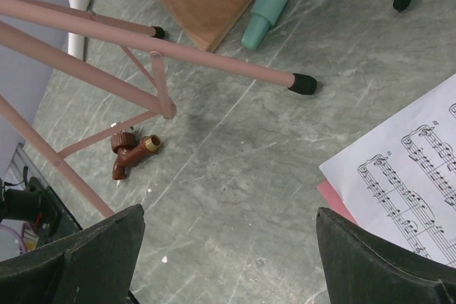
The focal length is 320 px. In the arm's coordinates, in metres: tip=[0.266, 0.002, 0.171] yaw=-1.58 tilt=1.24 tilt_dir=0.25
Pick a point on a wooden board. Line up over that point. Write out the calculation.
Wooden board: at (207, 17)
Where the gripper would land: (350, 239)
Offset right in the picture: about -0.164 m
Offset up in the picture: about 0.314 m
Picture right, in the arm's axes = (cos(yaw), sin(yaw)) = (cos(-1.58), sin(-1.58)) = (-0.009, -1.000)
Picture up, in the arm's axes = (-sin(yaw), cos(yaw)) = (1.000, -0.009)
Move = offset right * picture right + offset up * picture up = -0.164 * (-0.009, -1.000) + 0.314 * (1.000, -0.009) = (0.315, 0.161) m
Goal = tip + move = (0.266, 0.002) + (0.315, 0.161) = (0.581, 0.163) m
Length of the move = sqrt(0.315^2 + 0.161^2) = 0.354 m
Lined up before moving (within 0.02 m)? 0.354 >= 0.02, so no
